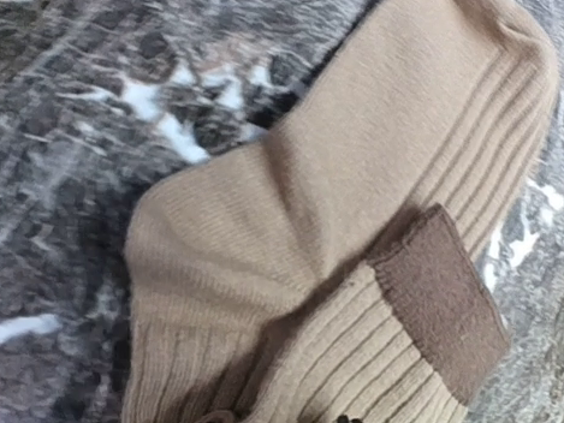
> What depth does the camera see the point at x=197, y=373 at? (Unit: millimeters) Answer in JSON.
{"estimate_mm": 92}
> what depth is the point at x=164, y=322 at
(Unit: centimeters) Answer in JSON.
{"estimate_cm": 9.0}
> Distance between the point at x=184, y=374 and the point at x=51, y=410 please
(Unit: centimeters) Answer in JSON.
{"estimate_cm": 3.7}
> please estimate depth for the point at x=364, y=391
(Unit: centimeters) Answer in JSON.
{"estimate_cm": 10.4}
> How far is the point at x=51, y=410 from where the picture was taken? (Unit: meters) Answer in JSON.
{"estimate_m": 0.084}
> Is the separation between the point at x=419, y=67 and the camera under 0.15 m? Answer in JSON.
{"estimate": true}
